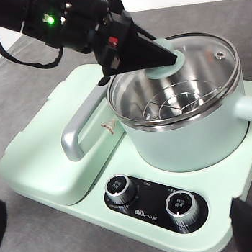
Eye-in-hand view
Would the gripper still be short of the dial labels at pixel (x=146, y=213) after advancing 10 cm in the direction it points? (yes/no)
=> yes
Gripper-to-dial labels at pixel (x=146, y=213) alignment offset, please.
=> Before approaching the dial labels at pixel (x=146, y=213), the arm must first move 3.2 cm right and 15.3 cm down.
